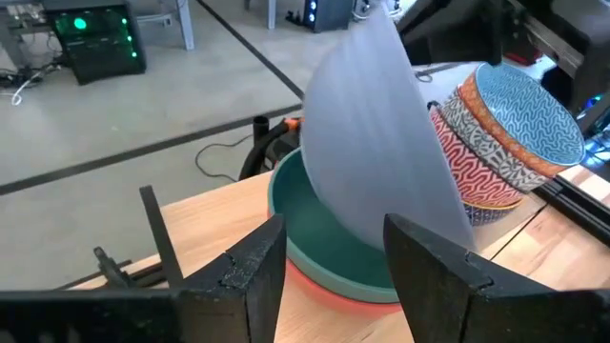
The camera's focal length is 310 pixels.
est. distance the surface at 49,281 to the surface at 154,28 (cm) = 269.4
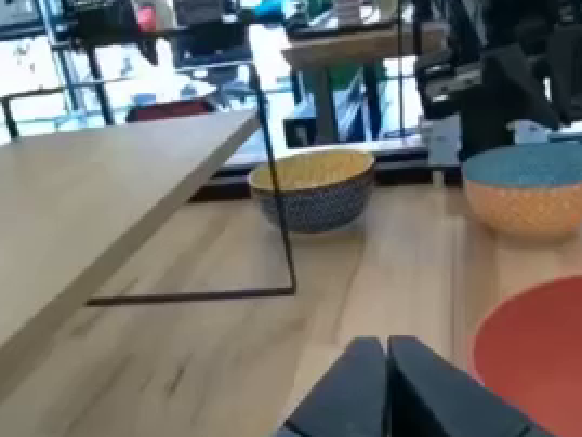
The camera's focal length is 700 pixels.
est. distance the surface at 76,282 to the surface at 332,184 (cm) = 39.9
